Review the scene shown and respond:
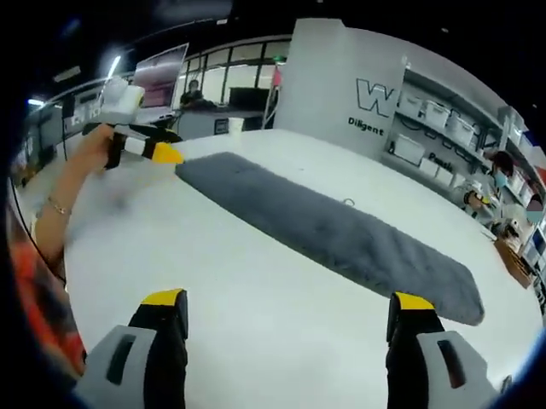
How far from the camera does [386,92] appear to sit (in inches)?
69.98

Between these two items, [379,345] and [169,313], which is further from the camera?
[379,345]

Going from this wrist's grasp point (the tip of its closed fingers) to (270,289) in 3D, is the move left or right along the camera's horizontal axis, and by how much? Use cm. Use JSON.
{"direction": "left", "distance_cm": 2.4}

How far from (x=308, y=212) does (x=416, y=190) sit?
0.672m

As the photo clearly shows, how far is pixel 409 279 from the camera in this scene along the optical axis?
209mm

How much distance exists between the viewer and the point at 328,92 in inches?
85.21

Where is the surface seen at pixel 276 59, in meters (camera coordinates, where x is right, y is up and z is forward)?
(-0.088, 3.122, 2.701)

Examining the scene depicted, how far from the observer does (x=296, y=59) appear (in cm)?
202.1

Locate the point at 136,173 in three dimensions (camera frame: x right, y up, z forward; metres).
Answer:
(-0.378, 0.101, 0.351)

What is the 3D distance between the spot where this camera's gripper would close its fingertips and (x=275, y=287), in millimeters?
74

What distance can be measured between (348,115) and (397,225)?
8.010 ft

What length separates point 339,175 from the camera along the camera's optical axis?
1.765 feet

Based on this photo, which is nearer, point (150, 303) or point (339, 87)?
point (150, 303)

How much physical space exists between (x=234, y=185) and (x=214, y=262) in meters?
0.182

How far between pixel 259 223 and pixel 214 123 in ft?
6.989

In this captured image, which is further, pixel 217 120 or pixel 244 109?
pixel 244 109

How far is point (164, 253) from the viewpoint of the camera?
196 mm

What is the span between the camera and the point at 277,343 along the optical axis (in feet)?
0.451

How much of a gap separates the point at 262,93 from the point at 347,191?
3.318 m

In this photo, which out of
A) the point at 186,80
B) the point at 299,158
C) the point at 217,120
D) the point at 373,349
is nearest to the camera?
the point at 373,349

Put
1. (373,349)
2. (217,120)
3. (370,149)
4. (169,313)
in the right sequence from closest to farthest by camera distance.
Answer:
(169,313) < (373,349) < (217,120) < (370,149)

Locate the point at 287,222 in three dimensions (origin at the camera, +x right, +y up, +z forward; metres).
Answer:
(0.010, -0.016, 0.276)

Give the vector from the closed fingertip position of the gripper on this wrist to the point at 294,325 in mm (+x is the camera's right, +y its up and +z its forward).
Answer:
(2, -60, 29)

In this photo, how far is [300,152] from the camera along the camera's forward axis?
0.679 meters

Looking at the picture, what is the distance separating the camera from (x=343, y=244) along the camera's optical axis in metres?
0.253

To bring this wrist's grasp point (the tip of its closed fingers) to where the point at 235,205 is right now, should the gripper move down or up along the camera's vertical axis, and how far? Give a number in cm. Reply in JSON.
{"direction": "up", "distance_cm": 6.6}

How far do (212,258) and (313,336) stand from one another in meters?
0.149
